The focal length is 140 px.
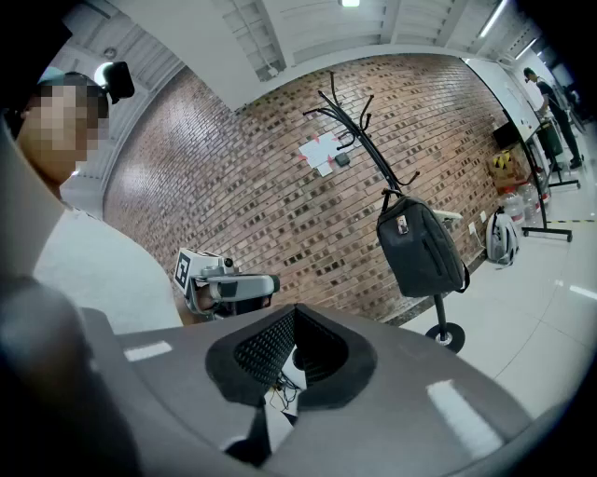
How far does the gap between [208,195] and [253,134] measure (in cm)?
68.3

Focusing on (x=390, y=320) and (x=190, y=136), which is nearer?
(x=390, y=320)

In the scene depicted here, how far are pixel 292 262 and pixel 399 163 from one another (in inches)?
44.40

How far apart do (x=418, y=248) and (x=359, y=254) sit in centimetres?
55.6

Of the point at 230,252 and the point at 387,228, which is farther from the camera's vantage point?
the point at 230,252

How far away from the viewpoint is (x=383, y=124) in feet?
2.82

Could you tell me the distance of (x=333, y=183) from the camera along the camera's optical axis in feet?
3.19

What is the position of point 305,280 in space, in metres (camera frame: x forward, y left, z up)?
(1.056, -0.047, -0.343)

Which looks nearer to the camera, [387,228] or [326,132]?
[387,228]

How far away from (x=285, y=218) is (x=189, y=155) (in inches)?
52.53

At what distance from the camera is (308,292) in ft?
3.47

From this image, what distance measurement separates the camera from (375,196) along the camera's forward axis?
928mm

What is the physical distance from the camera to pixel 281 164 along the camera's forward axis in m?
1.02

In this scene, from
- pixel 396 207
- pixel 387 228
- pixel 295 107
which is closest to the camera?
pixel 396 207

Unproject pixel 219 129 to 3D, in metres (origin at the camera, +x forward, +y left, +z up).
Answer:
(1.098, 0.800, 1.082)

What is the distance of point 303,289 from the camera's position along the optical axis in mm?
1063

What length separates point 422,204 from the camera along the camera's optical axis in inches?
15.72

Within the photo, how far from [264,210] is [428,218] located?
1004 millimetres

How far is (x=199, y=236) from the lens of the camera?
1.20m

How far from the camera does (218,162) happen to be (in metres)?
1.12

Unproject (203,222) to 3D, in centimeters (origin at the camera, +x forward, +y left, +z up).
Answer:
(118.0, 90.3, 13.6)

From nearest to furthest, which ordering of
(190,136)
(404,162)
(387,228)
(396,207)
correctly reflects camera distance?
(396,207), (387,228), (404,162), (190,136)

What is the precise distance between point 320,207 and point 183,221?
139.4 centimetres
